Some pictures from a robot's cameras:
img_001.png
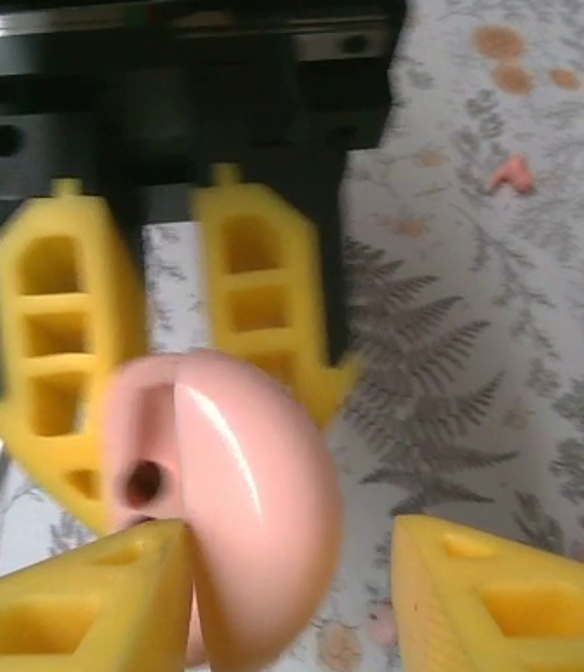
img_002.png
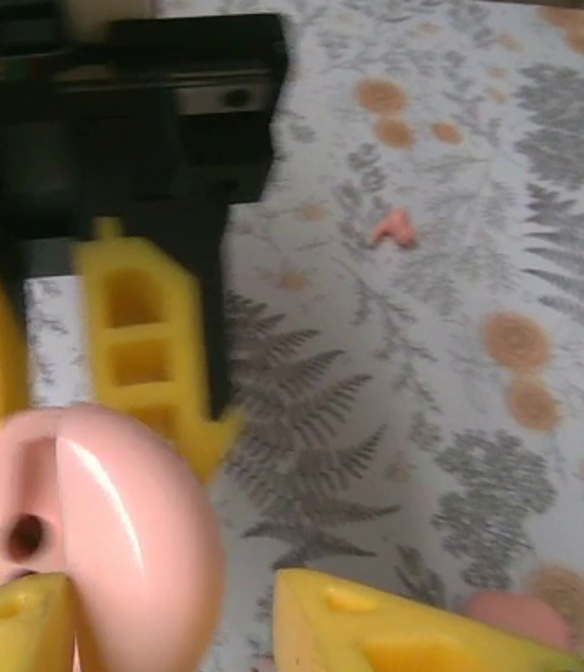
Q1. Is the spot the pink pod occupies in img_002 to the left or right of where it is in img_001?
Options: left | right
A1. left

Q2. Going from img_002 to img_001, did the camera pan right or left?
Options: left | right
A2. left

